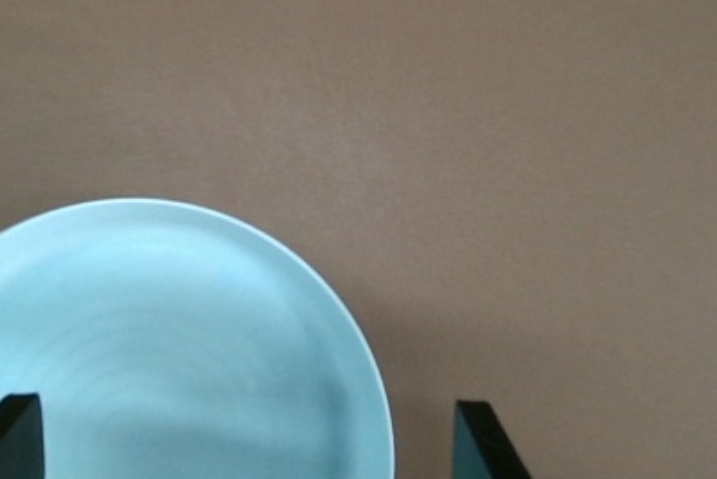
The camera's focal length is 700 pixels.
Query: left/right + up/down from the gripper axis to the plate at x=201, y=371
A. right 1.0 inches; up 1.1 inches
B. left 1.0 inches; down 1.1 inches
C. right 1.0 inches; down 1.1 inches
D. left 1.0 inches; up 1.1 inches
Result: B
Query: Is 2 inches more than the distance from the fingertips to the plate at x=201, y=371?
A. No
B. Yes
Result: A
